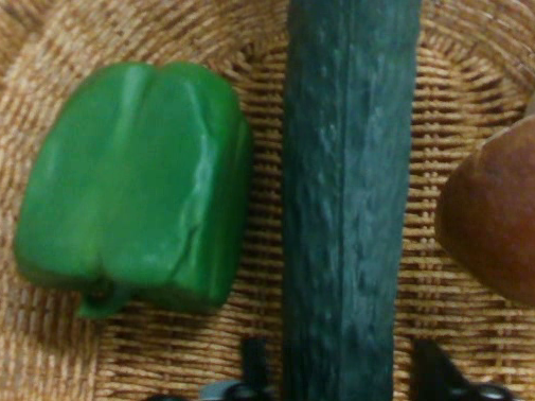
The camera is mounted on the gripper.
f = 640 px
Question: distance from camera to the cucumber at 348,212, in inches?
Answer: about 7.1 inches

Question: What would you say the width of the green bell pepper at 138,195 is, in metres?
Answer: about 0.075 metres

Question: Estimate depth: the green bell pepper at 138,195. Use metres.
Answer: about 0.205 metres

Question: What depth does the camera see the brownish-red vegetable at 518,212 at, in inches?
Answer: about 7.1 inches

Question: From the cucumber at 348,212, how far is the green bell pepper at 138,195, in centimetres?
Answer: about 6.8 centimetres

